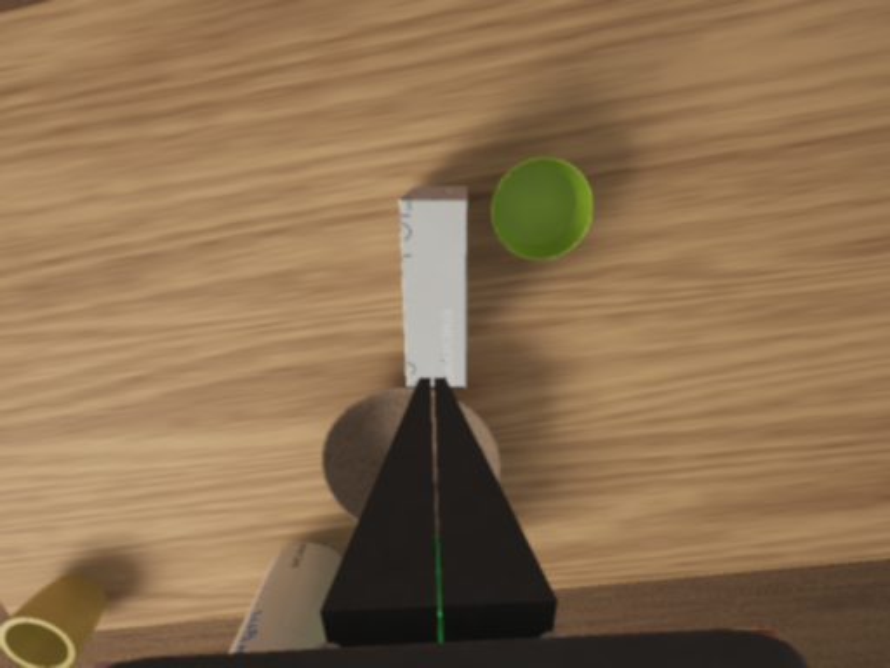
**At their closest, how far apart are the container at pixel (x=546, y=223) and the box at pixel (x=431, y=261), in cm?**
1.5 centimeters.

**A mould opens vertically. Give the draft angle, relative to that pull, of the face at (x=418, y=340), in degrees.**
90°.

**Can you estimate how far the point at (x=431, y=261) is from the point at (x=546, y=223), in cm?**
10.7 centimeters.

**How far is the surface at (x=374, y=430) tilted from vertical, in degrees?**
90°.

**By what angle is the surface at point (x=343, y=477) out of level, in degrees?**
60°.

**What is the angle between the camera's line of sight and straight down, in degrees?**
21°.

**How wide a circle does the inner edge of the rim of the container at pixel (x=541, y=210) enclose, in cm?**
5.8 centimeters.

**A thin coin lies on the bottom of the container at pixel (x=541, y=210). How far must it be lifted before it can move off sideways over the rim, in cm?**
2.7 centimeters.

